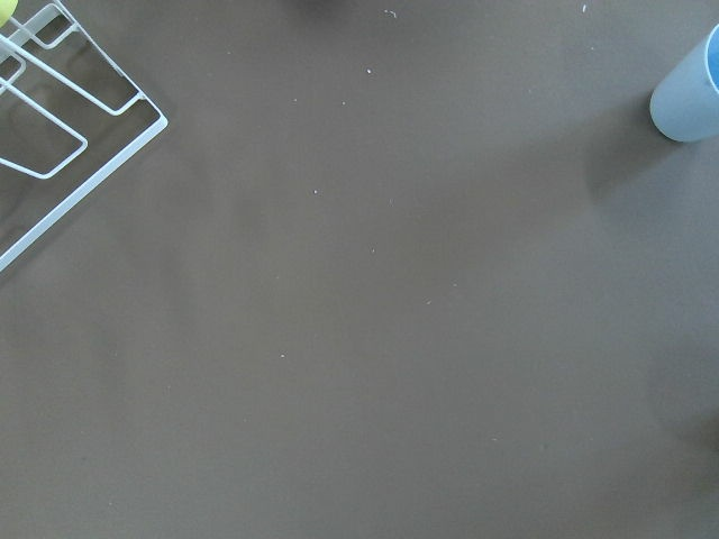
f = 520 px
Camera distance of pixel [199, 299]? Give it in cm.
39.5
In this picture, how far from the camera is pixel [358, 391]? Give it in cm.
39.6
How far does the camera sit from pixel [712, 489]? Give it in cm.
40.6
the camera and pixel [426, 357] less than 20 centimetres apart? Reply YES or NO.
NO.
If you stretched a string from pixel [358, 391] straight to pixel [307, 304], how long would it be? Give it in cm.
7.6
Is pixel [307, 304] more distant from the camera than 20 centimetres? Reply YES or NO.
YES.
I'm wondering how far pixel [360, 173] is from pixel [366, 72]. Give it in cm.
8.3
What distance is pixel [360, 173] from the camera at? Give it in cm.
41.1
